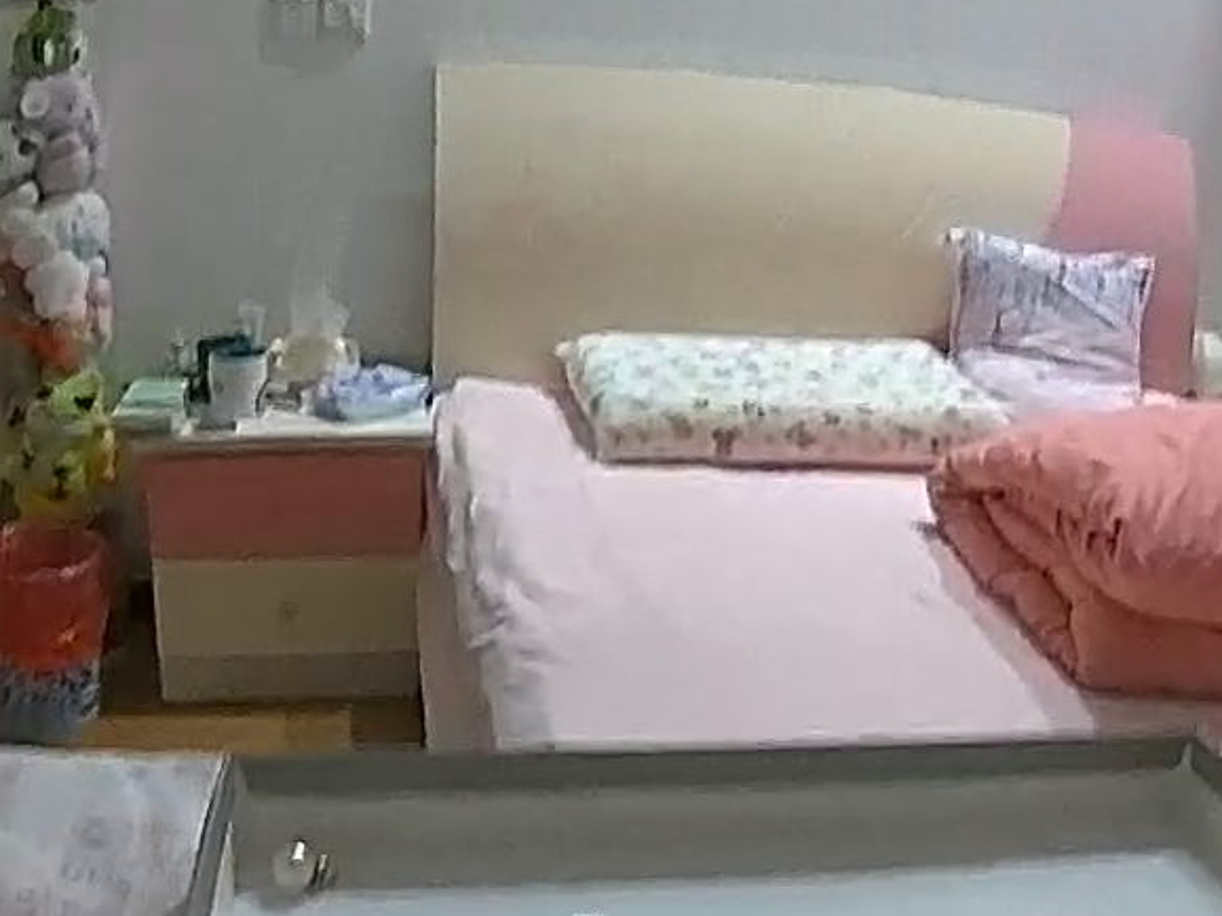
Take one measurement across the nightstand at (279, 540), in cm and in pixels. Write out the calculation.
Physical span ≈ 46.9 cm
Endpoints: (279, 412), (279, 699)
Span in pixels = 699 - 412 = 287 px
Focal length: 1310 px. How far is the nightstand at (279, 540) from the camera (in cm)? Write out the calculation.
Distance from the camera = focal length · physical span / span in pixels = 1310 · 46.9 / 287 = 214.1 cm
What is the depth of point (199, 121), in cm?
208.6
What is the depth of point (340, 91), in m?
2.091
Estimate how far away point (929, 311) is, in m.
2.225
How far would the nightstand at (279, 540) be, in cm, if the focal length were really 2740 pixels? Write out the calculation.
Distance from the camera = focal length · physical span / span in pixels = 2740 · 46.9 / 287 = 447.8 cm
